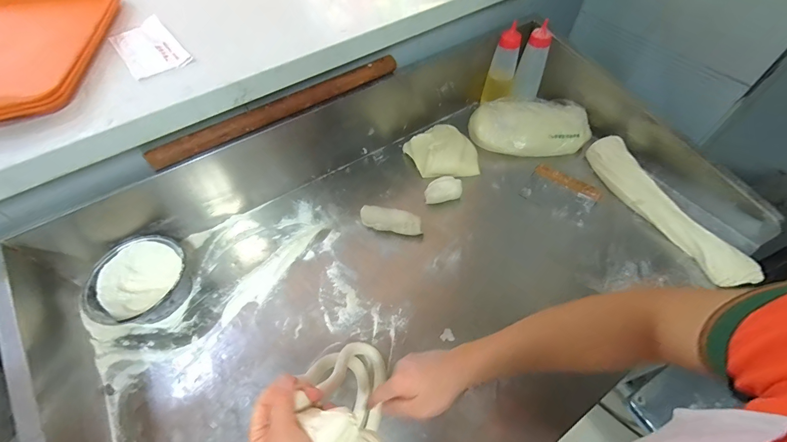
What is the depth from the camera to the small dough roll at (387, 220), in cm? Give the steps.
Edge pixels: (360, 215), (421, 225)
True span parallel to the image plane ≈ 12.9 cm
Span in pixels = √((421 - 360)² + (225 - 215)²) = 62 px
Focal length ≈ 350 px
Depth = focal length · true span / span in pixels = 350 · 12.9 / 62 = 72.8 cm
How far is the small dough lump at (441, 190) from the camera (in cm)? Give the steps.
Edge pixels: (424, 193), (462, 185)
True span parallel to the image plane ≈ 8.7 cm
Span in pixels = √((462 - 424)² + (193 - 185)²) = 39 px
Depth = focal length · true span / span in pixels = 350 · 8.7 / 39 = 78.1 cm
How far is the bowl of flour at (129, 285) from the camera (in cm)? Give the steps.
Edge pixels: (84, 287), (192, 287)
True span parallel to the image plane ≈ 19.7 cm
Span in pixels = 192 - 84 = 108 px
Depth = focal length · true span / span in pixels = 350 · 19.7 / 108 = 63.8 cm
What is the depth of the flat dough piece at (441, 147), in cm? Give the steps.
Edge pixels: (402, 150), (477, 151)
True span parallel to the image plane ≈ 17.7 cm
Span in pixels = √((477 - 402)² + (151 - 150)²) = 75 px
Depth = focal length · true span / span in pixels = 350 · 17.7 / 75 = 82.6 cm
